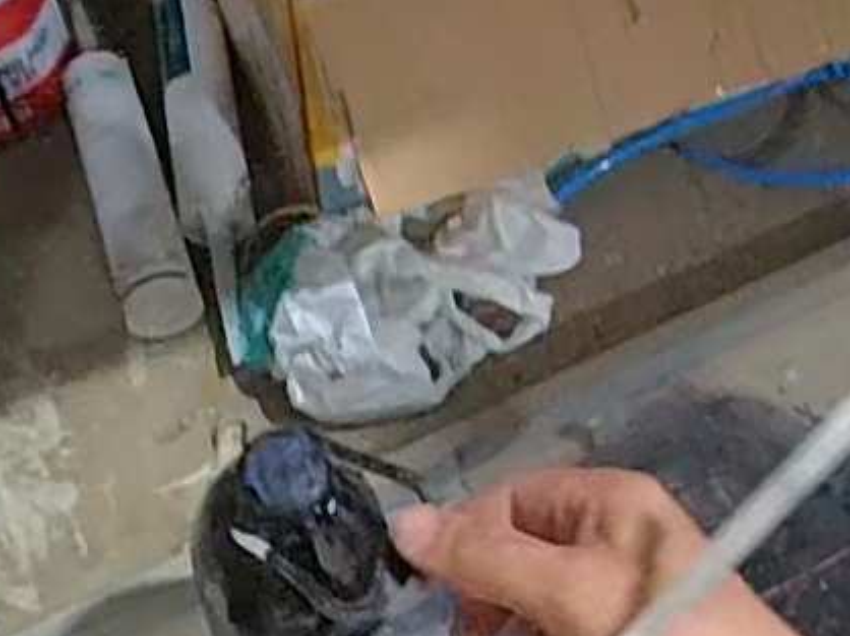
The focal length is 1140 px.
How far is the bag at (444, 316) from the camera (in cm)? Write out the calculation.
Opposite edges: (271, 321), (579, 262)
Actual span ~ 18.9 cm
Span in pixels = sqrt((579 - 271)**2 + (321 - 262)**2) = 314 px
Distance = focal length * actual span / span in pixels = 1140 * 18.9 / 314 = 68.6 cm
